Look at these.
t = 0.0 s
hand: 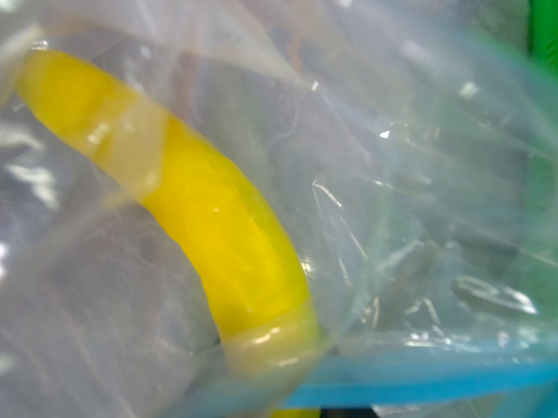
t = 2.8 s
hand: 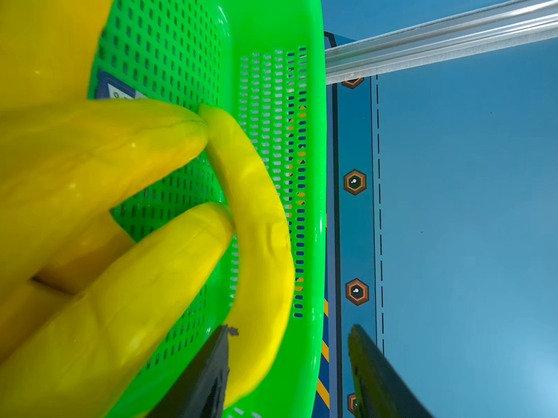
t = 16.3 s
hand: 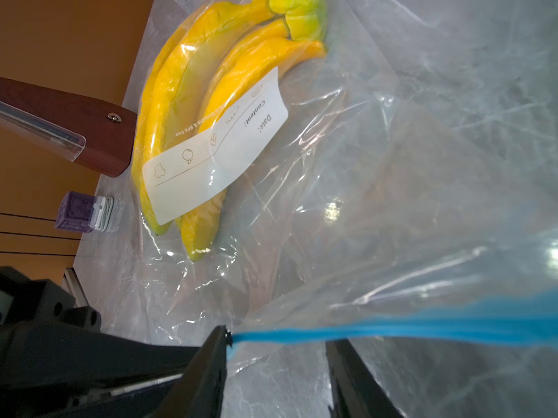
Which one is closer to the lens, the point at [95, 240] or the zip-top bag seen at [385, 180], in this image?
zip-top bag seen at [385, 180]

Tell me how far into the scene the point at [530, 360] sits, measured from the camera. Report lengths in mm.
88

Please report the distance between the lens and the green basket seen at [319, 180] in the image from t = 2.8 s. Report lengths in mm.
219

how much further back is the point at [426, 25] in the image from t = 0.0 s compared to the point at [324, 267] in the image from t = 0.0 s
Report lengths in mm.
40

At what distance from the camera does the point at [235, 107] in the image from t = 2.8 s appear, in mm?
250

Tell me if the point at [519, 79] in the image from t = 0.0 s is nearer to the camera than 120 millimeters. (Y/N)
N

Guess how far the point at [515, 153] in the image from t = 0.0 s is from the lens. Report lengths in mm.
150

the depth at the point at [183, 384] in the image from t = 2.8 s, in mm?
68

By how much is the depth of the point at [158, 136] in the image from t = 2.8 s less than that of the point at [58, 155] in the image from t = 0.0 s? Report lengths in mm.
20

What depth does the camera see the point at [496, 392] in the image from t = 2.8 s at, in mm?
347

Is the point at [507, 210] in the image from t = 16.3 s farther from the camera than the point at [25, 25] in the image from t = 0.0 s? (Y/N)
N

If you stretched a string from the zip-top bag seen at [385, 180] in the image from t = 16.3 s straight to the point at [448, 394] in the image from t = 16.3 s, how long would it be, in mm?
94

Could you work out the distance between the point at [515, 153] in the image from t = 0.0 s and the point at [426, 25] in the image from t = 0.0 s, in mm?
101

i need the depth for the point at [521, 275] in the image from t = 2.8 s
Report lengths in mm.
336

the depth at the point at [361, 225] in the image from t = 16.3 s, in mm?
136

